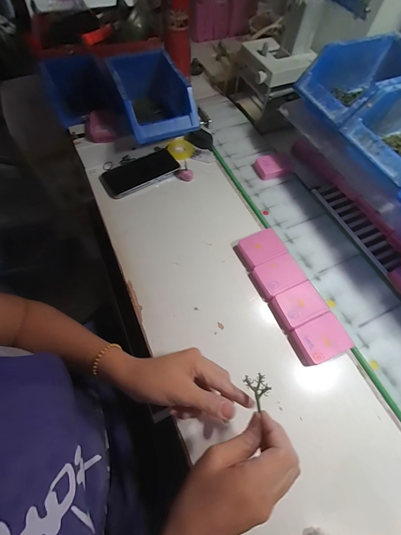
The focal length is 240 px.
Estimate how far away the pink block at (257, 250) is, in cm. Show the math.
Edges: (239, 258), (279, 237)
Real size parallel to the image plane ≈ 7.5 cm
Size in pixels = √((279 - 239)² + (258 - 237)²) = 45 px
Depth = focal length · real size / size in pixels = 240 · 7.5 / 45 = 40.0 cm
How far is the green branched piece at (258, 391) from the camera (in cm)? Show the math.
Edges: (245, 375), (262, 410)
Real size parallel to the image plane ≈ 4.2 cm
Size in pixels = √((262 - 245)² + (410 - 375)²) = 39 px
Depth = focal length · real size / size in pixels = 240 · 4.2 / 39 = 25.8 cm
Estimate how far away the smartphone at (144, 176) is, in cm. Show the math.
Edges: (104, 189), (175, 159)
Real size parallel to the image plane ≈ 15.4 cm
Size in pixels = √((175 - 104)² + (189 - 159)²) = 77 px
Depth = focal length · real size / size in pixels = 240 · 15.4 / 77 = 48.0 cm
